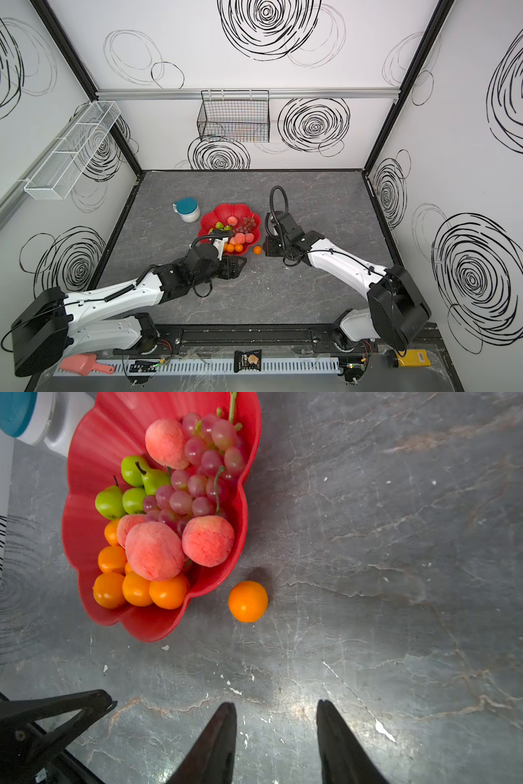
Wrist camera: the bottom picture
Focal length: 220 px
### whats closer to the camera the fruit bowl at [86, 459] or the stray orange ball at [247, 601]
The stray orange ball

### whats closer to the camera the spot at [320, 704] or the spot at [447, 648]
The spot at [320, 704]

### whats closer to the camera the spot at [25, 537] or the bench at [409, 595]
The bench at [409, 595]

### whats closer to the camera the spot at [216, 660] or the spot at [317, 607]
The spot at [317, 607]

### whats closer to the camera the spot at [239, 447] or the spot at [113, 539]
The spot at [239, 447]

